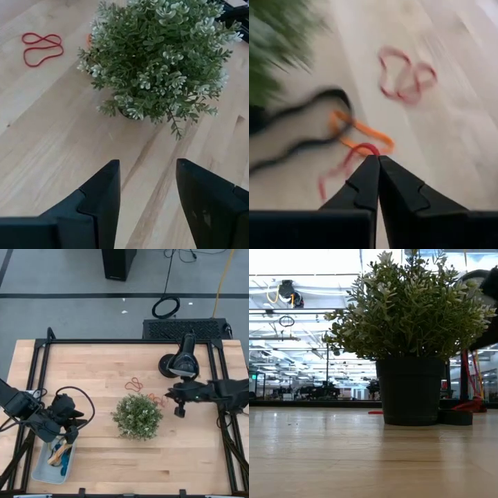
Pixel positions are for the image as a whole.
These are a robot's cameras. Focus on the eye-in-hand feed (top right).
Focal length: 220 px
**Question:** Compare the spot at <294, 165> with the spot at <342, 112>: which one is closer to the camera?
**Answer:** the spot at <294, 165>

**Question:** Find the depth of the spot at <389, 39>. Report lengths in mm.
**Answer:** 308 mm

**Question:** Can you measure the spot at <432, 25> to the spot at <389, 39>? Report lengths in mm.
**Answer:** 75 mm

